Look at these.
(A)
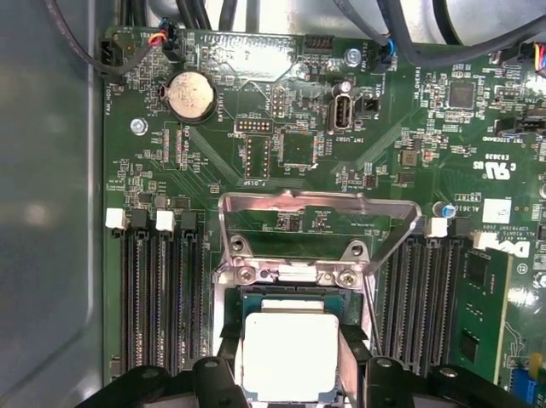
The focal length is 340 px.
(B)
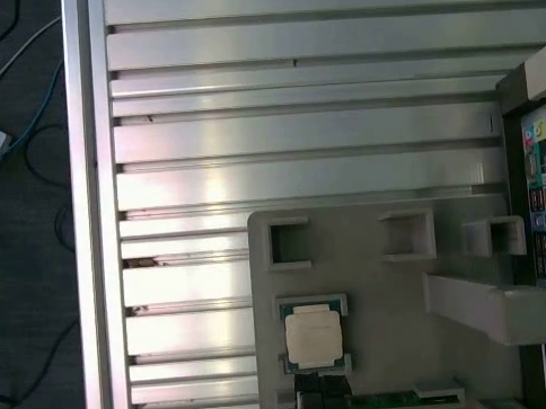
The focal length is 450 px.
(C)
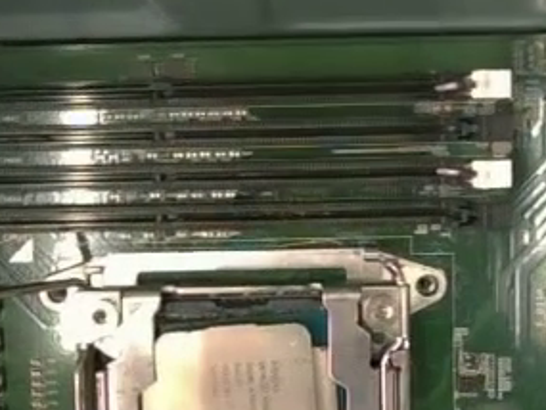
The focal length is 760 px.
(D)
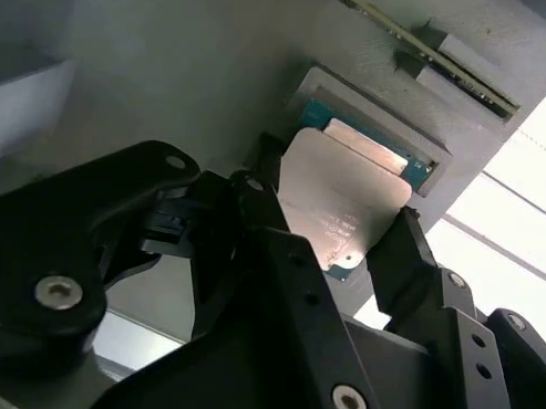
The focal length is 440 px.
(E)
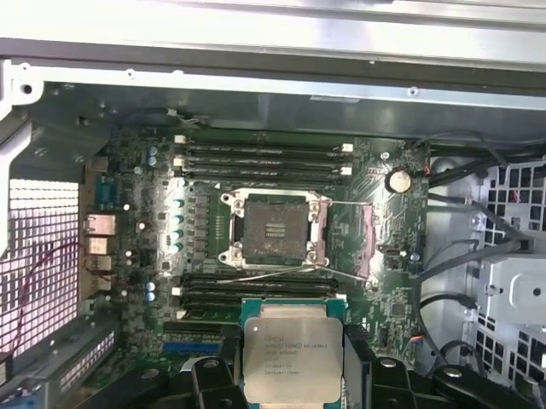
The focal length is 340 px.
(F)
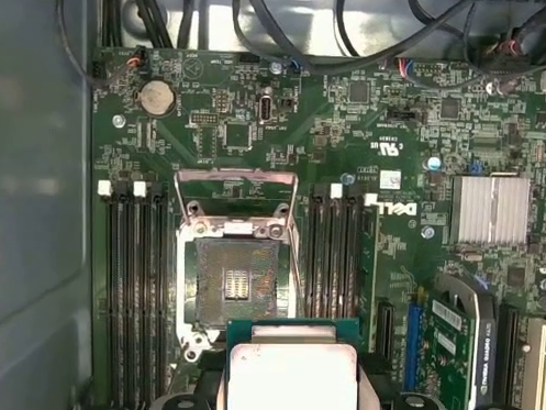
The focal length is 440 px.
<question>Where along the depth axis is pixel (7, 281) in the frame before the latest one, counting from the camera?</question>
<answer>Roughly 201 mm from the viewpoint.</answer>
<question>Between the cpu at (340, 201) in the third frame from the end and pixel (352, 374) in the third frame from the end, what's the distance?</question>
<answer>Somewhere around 79 mm.</answer>
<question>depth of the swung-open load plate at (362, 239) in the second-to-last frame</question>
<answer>Its depth is about 323 mm.</answer>
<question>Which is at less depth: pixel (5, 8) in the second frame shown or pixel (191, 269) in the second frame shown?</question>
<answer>Pixel (191, 269) in the second frame shown is closer to the camera.</answer>
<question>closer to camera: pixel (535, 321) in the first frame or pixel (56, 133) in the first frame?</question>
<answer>pixel (56, 133) in the first frame</answer>
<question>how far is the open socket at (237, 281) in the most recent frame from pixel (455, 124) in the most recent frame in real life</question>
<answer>About 171 mm, straight-line.</answer>
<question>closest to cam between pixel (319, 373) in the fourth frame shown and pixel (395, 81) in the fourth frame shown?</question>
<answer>Pixel (319, 373) in the fourth frame shown is in front.</answer>
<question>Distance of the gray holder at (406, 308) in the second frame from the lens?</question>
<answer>I'd say 358 mm.</answer>
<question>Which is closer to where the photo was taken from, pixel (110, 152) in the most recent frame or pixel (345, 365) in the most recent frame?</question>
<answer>Should be pixel (345, 365) in the most recent frame.</answer>
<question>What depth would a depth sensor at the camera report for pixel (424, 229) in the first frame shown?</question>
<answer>It's about 148 mm away.</answer>
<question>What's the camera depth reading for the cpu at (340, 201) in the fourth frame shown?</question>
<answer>I'd say 139 mm.</answer>
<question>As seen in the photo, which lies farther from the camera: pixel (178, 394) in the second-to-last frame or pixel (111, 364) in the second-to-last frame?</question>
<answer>I'd go with pixel (111, 364) in the second-to-last frame.</answer>
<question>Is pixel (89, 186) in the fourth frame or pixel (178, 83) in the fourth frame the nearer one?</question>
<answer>Pretty sure it's pixel (89, 186) in the fourth frame.</answer>
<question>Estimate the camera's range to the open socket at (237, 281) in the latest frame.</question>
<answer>It's 275 mm away.</answer>
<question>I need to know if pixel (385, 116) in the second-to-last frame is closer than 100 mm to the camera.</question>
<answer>no</answer>
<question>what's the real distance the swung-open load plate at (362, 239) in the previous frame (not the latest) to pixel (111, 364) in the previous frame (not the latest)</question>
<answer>They're about 249 mm apart.</answer>
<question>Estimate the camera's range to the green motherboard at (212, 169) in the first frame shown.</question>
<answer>Around 156 mm.</answer>
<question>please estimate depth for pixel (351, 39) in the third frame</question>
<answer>It's 189 mm away.</answer>
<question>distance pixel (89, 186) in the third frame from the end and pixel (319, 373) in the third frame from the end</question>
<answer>Around 57 mm.</answer>
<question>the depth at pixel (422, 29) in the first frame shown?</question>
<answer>Roughly 164 mm from the viewpoint.</answer>
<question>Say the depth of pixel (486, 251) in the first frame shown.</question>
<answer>Roughly 140 mm.</answer>
